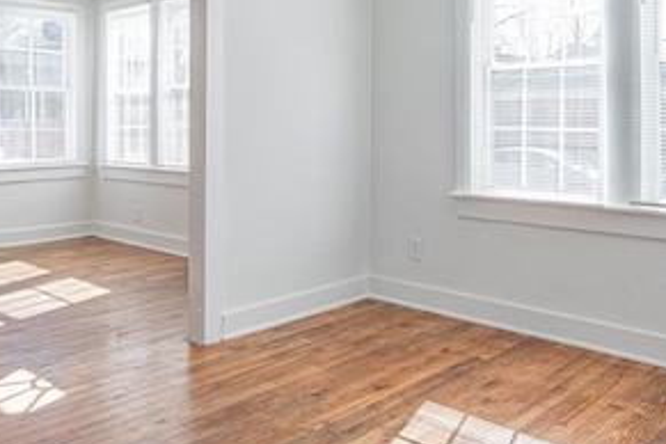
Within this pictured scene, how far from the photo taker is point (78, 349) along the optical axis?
3954mm

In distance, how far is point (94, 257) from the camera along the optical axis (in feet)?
20.8

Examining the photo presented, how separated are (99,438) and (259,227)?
1637mm

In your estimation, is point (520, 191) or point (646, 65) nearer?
point (646, 65)

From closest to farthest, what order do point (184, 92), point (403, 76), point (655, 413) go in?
1. point (655, 413)
2. point (403, 76)
3. point (184, 92)

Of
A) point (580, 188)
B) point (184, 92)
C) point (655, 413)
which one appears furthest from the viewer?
point (184, 92)

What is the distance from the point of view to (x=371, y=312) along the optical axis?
4643mm

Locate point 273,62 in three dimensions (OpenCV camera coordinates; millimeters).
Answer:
(-362, -975, 4190)

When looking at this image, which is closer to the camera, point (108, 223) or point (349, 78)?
point (349, 78)

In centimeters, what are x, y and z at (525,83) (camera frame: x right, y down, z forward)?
(113, -82, 408)

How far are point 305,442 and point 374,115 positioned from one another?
255 cm

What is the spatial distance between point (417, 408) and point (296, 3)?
2.47m

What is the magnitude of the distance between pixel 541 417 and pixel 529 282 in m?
1.20

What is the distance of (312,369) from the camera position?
12.0 feet

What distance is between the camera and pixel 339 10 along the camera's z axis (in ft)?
14.9

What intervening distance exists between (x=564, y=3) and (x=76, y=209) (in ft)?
17.6

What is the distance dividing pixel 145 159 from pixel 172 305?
2.45 m

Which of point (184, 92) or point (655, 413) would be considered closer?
point (655, 413)

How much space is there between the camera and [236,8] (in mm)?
3937

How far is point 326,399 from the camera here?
3289 mm

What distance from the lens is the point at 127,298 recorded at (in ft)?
16.3

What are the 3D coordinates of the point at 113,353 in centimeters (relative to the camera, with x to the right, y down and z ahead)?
(-117, 68, 387)

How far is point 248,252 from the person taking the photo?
4203mm
